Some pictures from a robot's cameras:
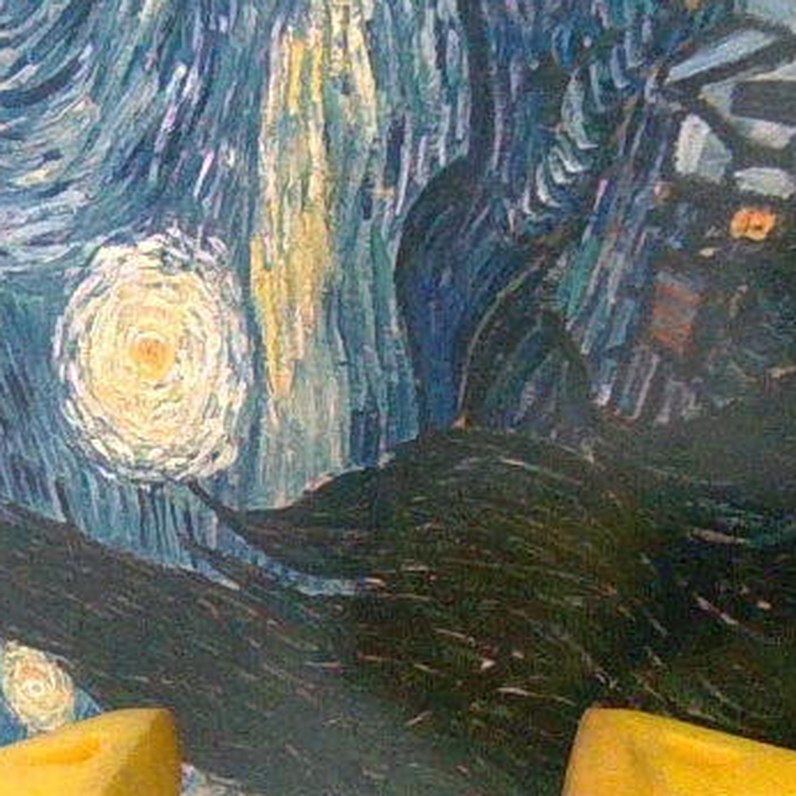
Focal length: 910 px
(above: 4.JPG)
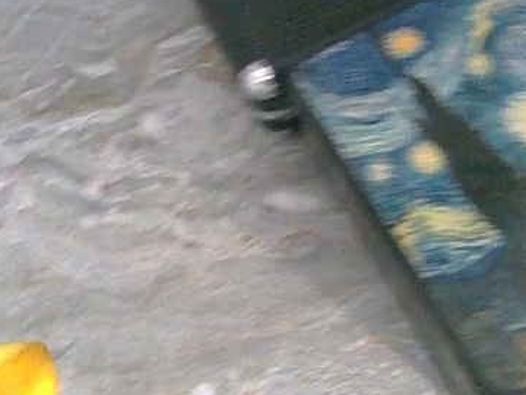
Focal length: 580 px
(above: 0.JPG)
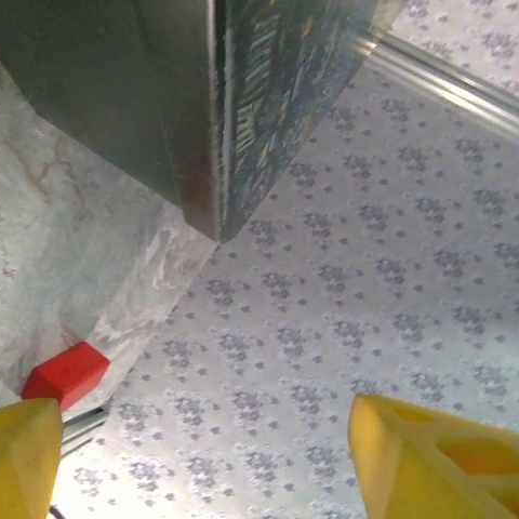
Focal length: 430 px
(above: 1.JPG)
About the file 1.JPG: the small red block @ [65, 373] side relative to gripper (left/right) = Left
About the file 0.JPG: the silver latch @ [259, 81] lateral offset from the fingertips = Left: 1.6 inches
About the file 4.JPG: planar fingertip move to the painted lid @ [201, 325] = Left: 0.9 inches and up: 1.3 inches
